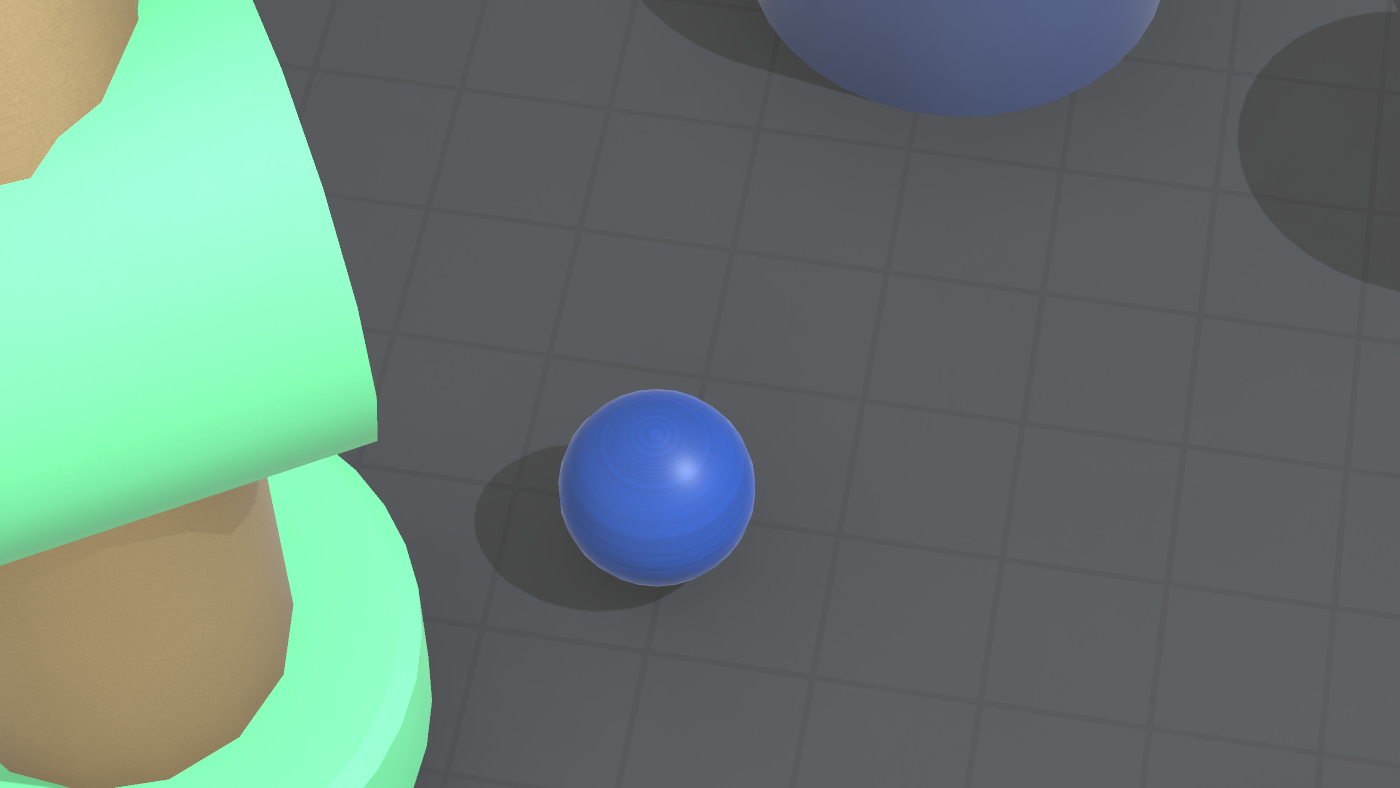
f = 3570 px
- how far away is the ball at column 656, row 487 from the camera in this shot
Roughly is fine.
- 70 centimetres
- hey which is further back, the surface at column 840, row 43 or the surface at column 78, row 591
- the surface at column 840, row 43
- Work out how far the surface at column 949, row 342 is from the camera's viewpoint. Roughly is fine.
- 77 centimetres
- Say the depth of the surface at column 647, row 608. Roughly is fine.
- 73 centimetres
